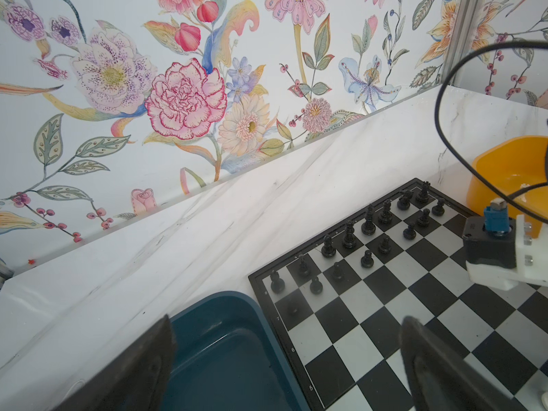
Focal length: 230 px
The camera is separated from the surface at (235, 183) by 20 inches.
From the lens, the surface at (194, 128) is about 19 inches away.
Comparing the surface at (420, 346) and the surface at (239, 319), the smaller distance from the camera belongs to the surface at (420, 346).
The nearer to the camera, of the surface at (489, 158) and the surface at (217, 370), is the surface at (217, 370).
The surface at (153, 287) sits 14 inches from the camera.
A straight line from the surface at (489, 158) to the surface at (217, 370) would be 18 inches long.
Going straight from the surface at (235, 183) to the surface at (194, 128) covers 5 inches.
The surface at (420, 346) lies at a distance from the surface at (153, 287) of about 15 inches.
